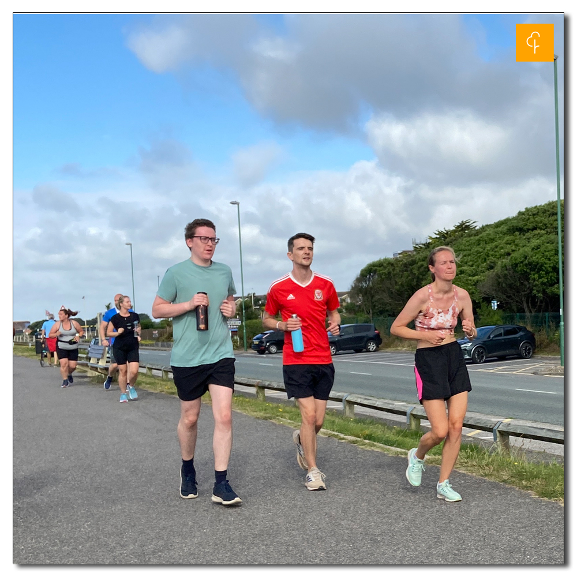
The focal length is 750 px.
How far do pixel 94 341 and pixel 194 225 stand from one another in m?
15.9

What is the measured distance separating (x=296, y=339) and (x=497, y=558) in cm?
229

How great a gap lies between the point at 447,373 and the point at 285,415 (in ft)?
16.1

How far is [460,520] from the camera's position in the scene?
4445 mm

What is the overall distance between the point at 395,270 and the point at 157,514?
41.5m

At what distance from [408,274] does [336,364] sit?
56.8ft

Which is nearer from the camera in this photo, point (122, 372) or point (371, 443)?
point (371, 443)

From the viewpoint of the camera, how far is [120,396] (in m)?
12.4

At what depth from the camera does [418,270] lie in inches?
1730

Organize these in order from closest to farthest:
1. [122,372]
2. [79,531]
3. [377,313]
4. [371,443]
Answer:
[79,531], [371,443], [122,372], [377,313]

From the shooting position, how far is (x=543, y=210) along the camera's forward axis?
1615 inches

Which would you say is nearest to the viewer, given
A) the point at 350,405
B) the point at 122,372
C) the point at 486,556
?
the point at 486,556

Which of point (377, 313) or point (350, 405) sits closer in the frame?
point (350, 405)

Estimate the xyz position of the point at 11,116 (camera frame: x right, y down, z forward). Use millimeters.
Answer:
(-1306, -809, 3529)

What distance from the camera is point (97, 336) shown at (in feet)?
69.1

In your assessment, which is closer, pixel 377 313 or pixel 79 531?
pixel 79 531

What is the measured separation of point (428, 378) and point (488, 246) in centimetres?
3969

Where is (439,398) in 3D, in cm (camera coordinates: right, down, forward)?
(101, 74, 502)

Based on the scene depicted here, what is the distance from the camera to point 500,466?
19.0 feet

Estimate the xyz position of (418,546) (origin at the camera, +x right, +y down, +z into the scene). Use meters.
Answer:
(0.68, 1.35, 3.93)

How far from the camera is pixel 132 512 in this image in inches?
192

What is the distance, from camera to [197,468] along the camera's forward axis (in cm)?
642

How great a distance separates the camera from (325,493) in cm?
534
